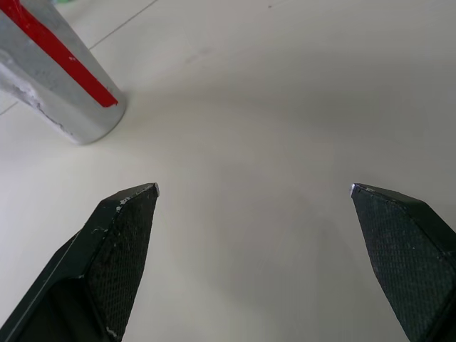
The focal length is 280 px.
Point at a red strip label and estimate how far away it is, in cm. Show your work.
Location: (86, 83)
Edges: (52, 59), (64, 46)
Size in pixels = sqrt((64 - 52)^2 + (59 - 46)^2) = 18 px
True size ≈ 1.0 cm
Depth = focal length * true size / size in pixels = 280 * 1.0 / 18 = 15.6 cm
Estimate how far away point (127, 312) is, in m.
0.072
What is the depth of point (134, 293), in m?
0.076
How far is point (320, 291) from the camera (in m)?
0.094
